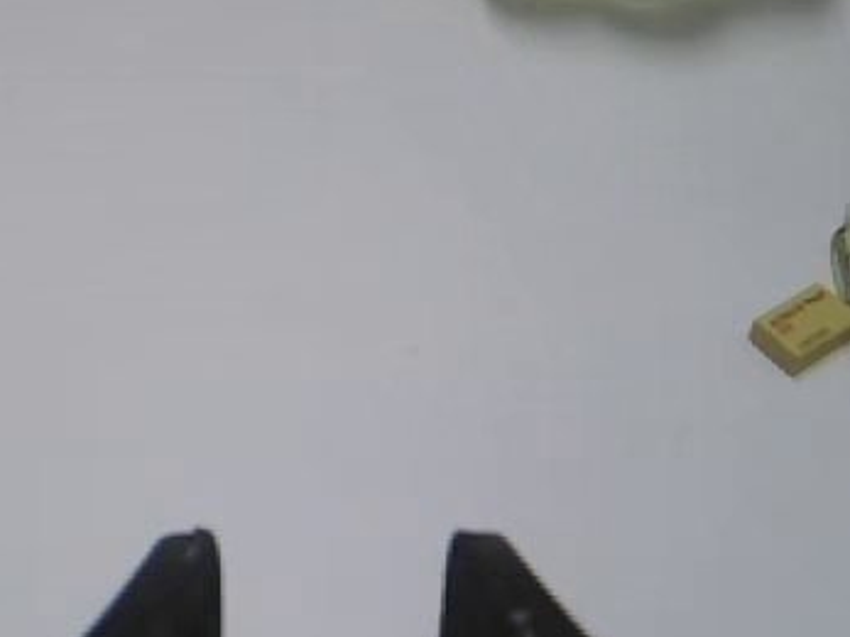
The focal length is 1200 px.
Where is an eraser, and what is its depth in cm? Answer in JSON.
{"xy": [809, 327], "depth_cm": 42.6}
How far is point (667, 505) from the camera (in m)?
0.393
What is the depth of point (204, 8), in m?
0.584
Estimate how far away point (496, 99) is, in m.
0.531
